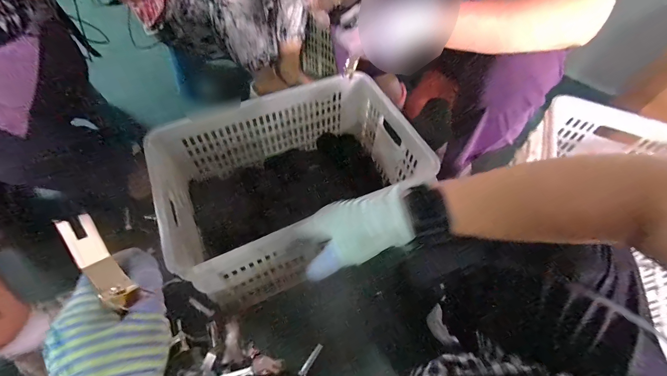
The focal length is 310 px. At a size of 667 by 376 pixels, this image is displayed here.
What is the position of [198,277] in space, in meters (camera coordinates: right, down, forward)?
(-0.219, 0.145, 0.499)

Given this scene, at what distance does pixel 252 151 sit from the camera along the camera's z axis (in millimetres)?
834

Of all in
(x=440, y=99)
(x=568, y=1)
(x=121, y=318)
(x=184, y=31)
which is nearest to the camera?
(x=121, y=318)

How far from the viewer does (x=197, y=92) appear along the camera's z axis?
3.806 ft

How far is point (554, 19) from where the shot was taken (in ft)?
1.939

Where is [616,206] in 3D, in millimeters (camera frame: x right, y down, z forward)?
(229, 15, 250)

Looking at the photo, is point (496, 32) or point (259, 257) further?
point (496, 32)

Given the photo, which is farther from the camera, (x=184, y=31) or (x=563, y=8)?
(x=184, y=31)

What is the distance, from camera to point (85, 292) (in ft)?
0.745

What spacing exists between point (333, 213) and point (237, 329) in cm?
47.7

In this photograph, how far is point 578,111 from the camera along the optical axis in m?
0.797

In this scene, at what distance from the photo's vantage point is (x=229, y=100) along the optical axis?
121.4 cm

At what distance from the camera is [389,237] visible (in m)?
0.293

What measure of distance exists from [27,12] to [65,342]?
2.598 ft

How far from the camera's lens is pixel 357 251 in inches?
11.64

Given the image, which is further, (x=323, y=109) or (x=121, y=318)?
(x=323, y=109)

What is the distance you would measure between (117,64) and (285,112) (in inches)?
24.75

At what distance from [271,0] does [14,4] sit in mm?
582

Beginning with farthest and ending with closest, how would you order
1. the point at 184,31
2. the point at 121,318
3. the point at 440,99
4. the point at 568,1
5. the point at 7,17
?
the point at 440,99
the point at 184,31
the point at 7,17
the point at 568,1
the point at 121,318

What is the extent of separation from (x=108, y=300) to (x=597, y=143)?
3.533ft

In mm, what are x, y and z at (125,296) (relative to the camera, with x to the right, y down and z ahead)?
(-156, 81, 231)

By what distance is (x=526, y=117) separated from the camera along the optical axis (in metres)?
0.579

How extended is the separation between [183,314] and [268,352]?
0.677 ft
